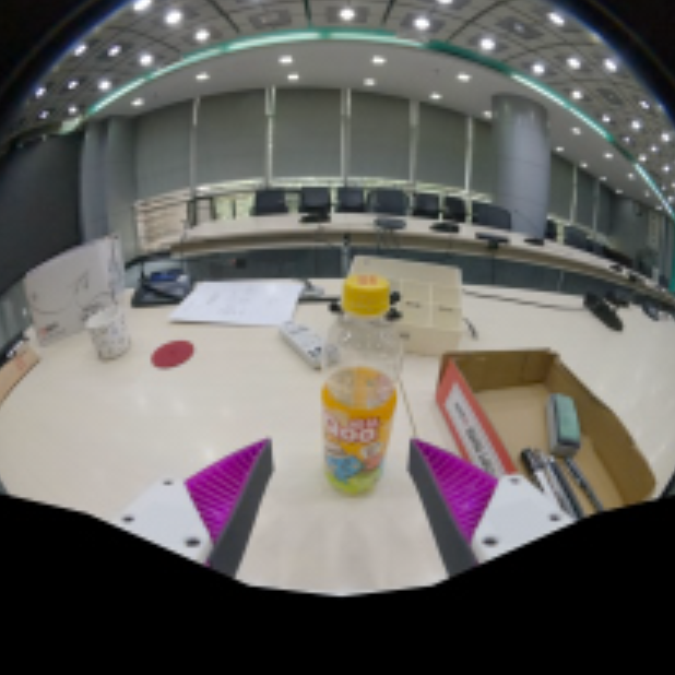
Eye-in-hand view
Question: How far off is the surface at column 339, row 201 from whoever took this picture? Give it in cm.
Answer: 466

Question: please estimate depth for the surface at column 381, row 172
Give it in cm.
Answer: 478

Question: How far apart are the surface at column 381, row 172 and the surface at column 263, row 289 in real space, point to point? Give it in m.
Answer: 5.19

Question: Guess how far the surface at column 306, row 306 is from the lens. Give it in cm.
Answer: 66

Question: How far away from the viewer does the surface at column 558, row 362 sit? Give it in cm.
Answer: 37

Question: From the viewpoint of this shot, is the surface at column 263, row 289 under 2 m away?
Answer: yep

